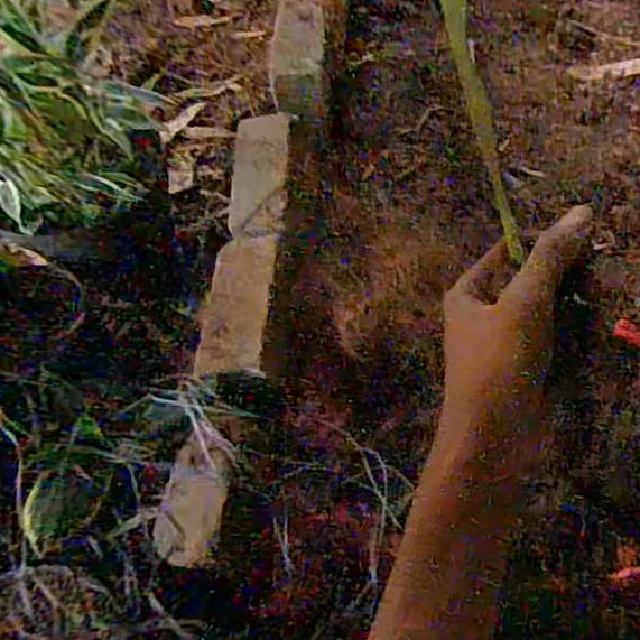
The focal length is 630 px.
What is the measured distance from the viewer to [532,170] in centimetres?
96.0

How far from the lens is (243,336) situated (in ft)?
2.38

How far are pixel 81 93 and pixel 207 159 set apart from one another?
0.32 metres

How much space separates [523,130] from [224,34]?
22.86 inches

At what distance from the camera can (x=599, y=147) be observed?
3.253 ft

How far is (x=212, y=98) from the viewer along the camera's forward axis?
112.5 centimetres

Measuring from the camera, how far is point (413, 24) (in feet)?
3.71

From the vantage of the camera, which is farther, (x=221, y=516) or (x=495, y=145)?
(x=495, y=145)

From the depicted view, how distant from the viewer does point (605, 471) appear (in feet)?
1.12

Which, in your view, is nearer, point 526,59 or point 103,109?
point 103,109

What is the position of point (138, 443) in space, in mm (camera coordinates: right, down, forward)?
(-177, 130, 695)

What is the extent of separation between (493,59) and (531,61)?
2.80 inches

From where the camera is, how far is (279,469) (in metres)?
0.66

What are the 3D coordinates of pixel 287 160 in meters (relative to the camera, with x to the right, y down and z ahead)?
(-0.030, -0.203, 0.842)

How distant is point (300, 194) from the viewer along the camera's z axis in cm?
82.4

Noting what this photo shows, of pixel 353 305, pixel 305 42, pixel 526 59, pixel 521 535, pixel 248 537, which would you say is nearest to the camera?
pixel 521 535

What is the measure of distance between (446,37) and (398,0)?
11.4cm

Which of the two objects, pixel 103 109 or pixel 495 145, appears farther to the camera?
pixel 495 145

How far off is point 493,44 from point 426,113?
243mm

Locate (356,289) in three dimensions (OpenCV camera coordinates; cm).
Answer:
(5.3, -3.5, 77.1)

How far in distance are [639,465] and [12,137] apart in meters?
0.72

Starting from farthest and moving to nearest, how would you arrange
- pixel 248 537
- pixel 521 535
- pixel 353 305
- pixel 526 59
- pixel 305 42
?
pixel 526 59 → pixel 305 42 → pixel 353 305 → pixel 248 537 → pixel 521 535

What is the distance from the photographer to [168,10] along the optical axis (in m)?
1.29
